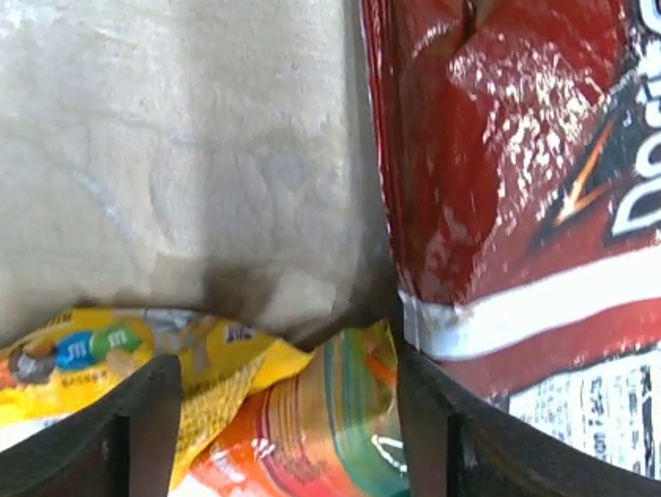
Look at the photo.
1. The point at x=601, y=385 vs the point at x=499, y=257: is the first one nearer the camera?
No
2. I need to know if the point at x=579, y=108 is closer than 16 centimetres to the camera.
Yes
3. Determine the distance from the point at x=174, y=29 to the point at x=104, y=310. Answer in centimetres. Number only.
7.8
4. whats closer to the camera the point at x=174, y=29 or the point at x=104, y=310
point at x=174, y=29
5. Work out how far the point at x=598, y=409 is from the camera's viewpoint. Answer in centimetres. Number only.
16.3
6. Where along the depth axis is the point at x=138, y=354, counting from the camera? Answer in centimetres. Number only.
15.6
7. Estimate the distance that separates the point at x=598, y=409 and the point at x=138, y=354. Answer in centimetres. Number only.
12.1
